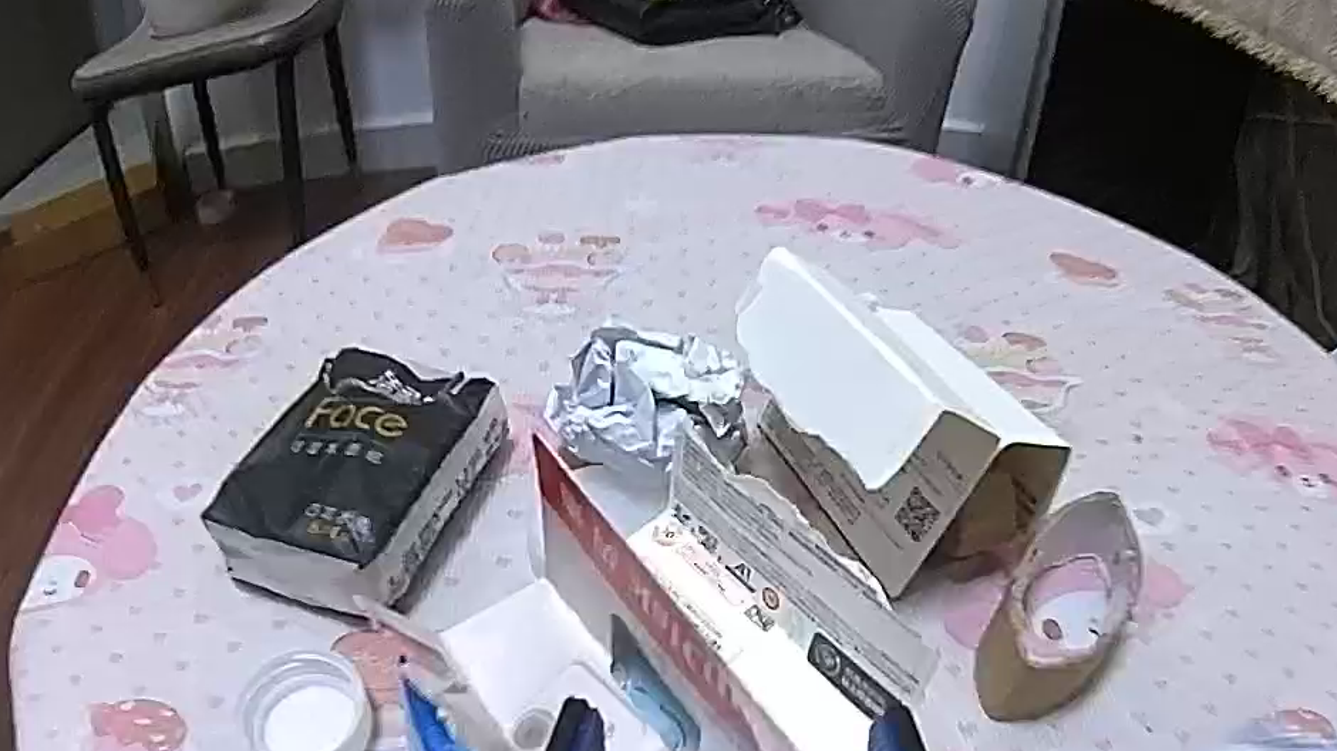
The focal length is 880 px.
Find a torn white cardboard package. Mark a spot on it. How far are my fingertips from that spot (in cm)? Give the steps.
Where the fingertips would meet: at (730, 734), depth ~ 13.1 cm
Torn white cardboard package: at (901, 440), depth ~ 17.6 cm
Forward = object depth - fingertip depth = 17.6 - 13.1 = 4.5 cm
Right of the fingertips ~ 3.5 cm
Down from the fingertips ~ -4.8 cm
Distance = sqrt(forward**2 + right**2 + down**2) = sqrt(4.5**2 + 3.5**2 + (-4.8)**2) = 7.5 cm
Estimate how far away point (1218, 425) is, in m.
0.275
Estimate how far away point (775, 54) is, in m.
1.074
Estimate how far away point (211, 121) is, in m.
1.353
